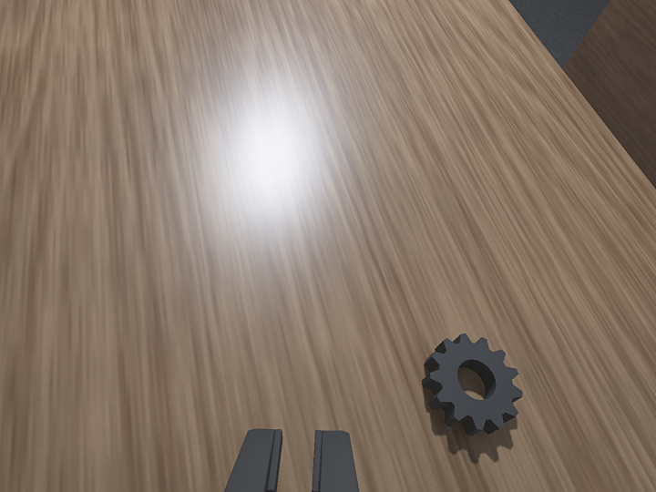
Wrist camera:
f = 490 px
Please report the distance between the lens and point (182, 108). I need it in centimetres. No need to be exact. Format: JSON
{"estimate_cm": 24}
Find which of point (650, 320) and the gear located at (488, 374) lies farther from the camera. Format: JSON
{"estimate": "point (650, 320)"}
Estimate the distance from the camera to point (5, 307). I need it in centimetres. No need to be exact. Format: JSON
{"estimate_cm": 17}
Could you estimate how much farther point (474, 347) is from the camera than point (85, 394) in centimetres? No need to be exact. Format: JSON
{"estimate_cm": 3}
